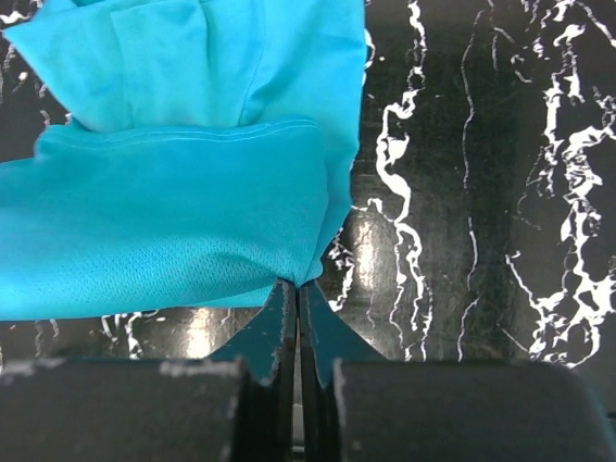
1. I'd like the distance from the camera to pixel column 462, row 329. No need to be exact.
13 inches
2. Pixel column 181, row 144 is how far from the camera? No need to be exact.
11 inches
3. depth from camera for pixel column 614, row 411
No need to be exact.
12 inches
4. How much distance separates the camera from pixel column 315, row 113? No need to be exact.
12 inches
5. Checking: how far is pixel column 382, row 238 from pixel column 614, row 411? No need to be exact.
8 inches
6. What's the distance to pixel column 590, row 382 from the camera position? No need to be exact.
12 inches
